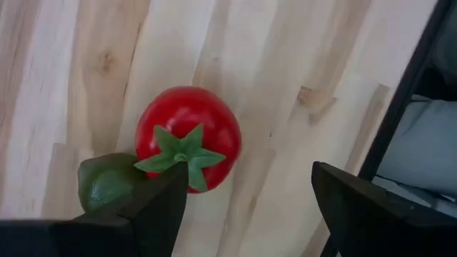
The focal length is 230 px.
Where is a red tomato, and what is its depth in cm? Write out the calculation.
Pixel: (186, 106)
Edges: (144, 112), (239, 154)
Span in pixels = sqrt((239 - 144)^2 + (154 - 112)^2) = 104 px
Physical span: about 6.5 cm
Depth = focal length * physical span / span in pixels = 230 * 6.5 / 104 = 14.4 cm
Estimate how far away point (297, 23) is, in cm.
18.5
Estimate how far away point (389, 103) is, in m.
0.22
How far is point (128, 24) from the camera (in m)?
0.16
